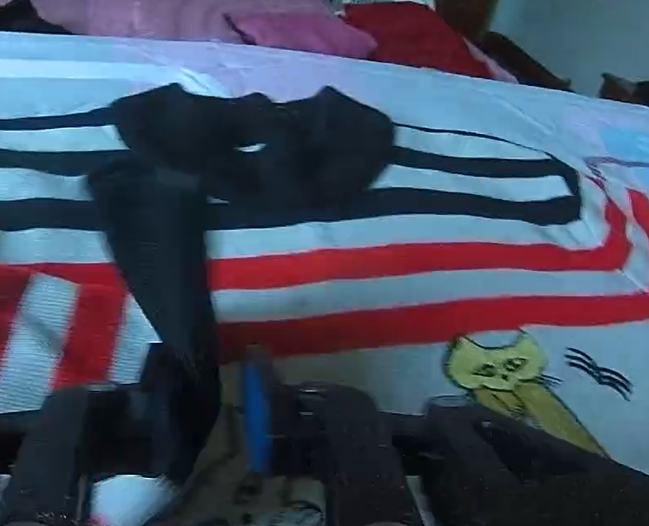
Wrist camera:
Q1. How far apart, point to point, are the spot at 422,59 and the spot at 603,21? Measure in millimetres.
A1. 2044 millimetres

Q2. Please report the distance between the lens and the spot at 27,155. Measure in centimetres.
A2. 24.8 centimetres

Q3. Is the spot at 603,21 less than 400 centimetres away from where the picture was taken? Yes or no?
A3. yes

